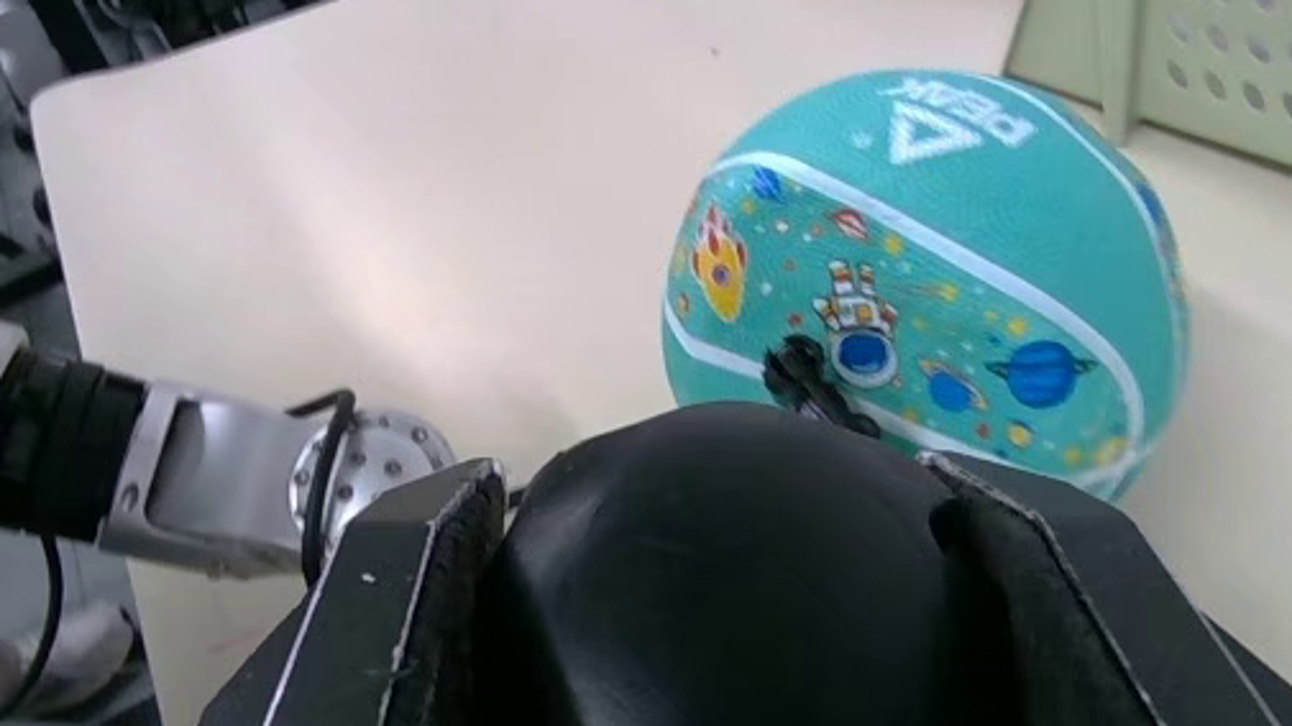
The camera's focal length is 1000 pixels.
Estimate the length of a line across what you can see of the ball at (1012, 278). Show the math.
Actual size ~ 15.3 cm
Opposite edges: (688, 206), (1188, 318)
Apparent size = sqrt((1188 - 688)**2 + (318 - 206)**2) = 512 px
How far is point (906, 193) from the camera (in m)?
0.28
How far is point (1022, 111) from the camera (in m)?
0.29
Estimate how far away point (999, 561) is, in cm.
8.0
